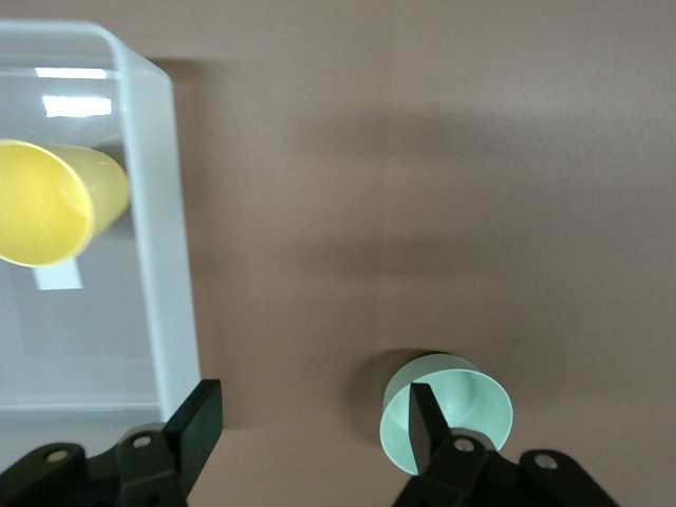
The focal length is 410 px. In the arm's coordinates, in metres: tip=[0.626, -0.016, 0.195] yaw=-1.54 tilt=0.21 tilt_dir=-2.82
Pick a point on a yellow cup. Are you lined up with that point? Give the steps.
Yellow cup: pixel (48, 202)
Going straight down, the gripper lands at: (315, 265)
Error right in the image ≈ -0.196 m
Error up in the image ≈ 0.064 m
Image right, in the arm's axes = (cos(yaw), sin(yaw)) = (cos(-1.54), sin(-1.54)) = (0.031, -1.000)
Image up, in the arm's axes = (-sin(yaw), cos(yaw)) = (1.000, 0.031)
Move = error right · image right + error up · image up = -0.196 · (0.031, -1.000) + 0.064 · (1.000, 0.031) = (0.058, 0.198) m
Target = tip + move = (0.626, -0.016) + (0.058, 0.198) = (0.684, 0.182) m
Length of the move = √(0.058² + 0.198²) = 0.206 m
Lined up (within 0.02 m)? 0.206 ≥ 0.02, so no
